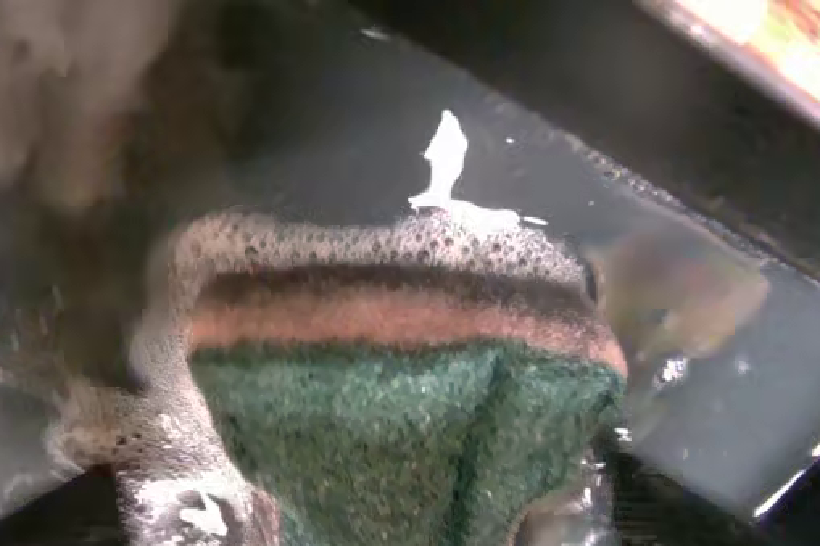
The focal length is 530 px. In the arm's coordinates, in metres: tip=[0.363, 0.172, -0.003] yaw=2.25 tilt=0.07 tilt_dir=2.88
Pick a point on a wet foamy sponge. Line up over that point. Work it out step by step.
Wet foamy sponge: at (398, 421)
Where the gripper would land: (370, 477)
Error right in the picture ≈ 0.003 m
Error up in the picture ≈ 0.026 m
Picture right, in the arm's axes = (cos(yaw), sin(yaw)) = (cos(2.25), sin(2.25)) = (-0.628, 0.778)
Picture up, in the arm's axes = (-sin(yaw), cos(yaw)) = (-0.778, -0.628)
Move = error right × picture right + error up × picture up = 0.003 × (-0.628, 0.778) + 0.026 × (-0.778, -0.628) = (-0.022, -0.014) m
Target = tip + move = (0.363, 0.172) + (-0.022, -0.014) = (0.341, 0.158) m
Length of the move = √((-0.022)² + (-0.014)²) = 0.026 m
Lined up to begin with (within 0.02 m)? 0.026 ≥ 0.02, so no
